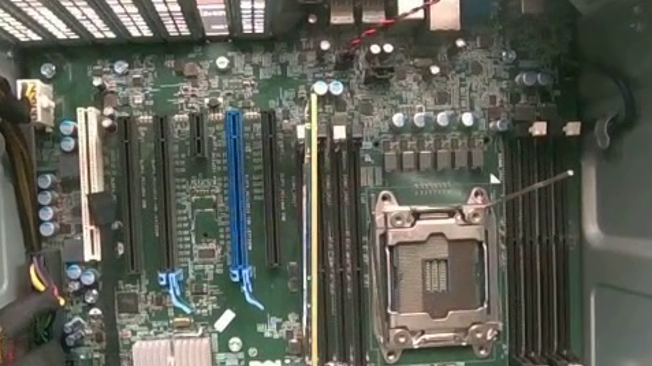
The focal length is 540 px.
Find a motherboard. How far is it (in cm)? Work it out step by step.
Location: (346, 170)
Opposite edges: (57, 252), (577, 223)
Apparent span = sqrt((577 - 57)^2 + (252 - 223)^2) = 521 px
Real span: about 31.3 cm
Depth = focal length * real span / apparent span = 540 * 31.3 / 521 = 32.4 cm
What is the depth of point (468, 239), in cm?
32.2
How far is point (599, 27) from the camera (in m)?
0.299
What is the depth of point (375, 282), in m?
0.321
